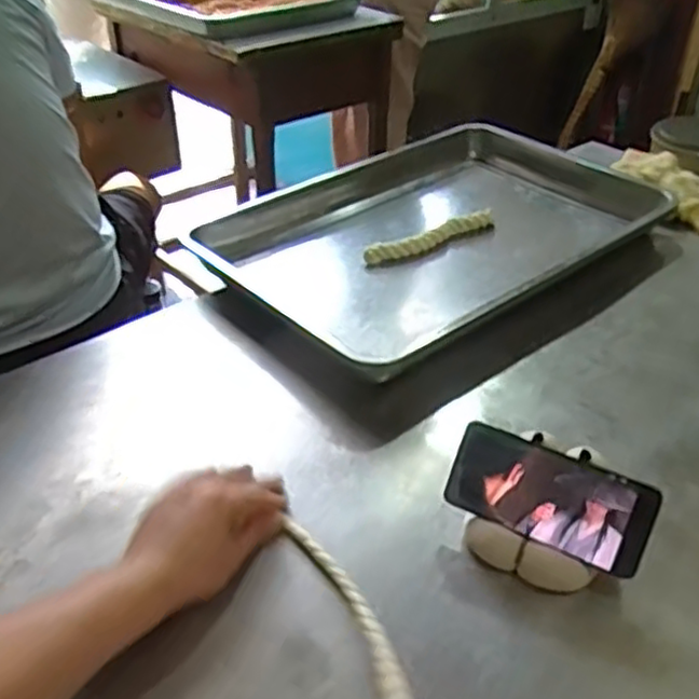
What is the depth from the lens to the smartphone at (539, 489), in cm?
61.4
